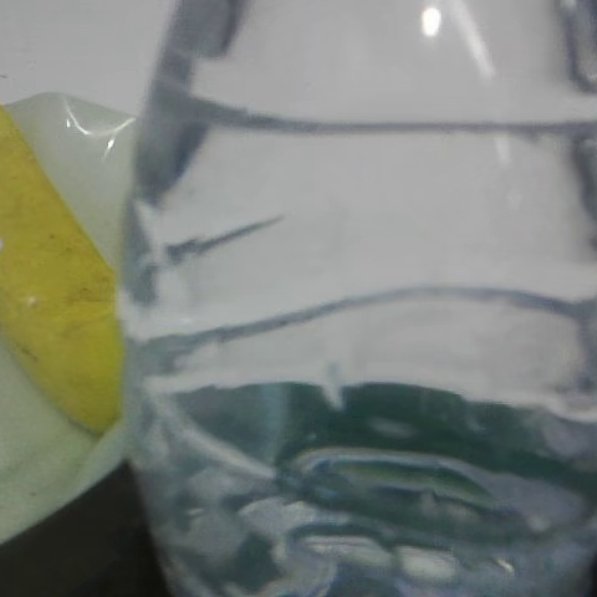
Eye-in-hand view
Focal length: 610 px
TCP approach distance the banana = 79 millimeters
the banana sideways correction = left: 101 millimeters
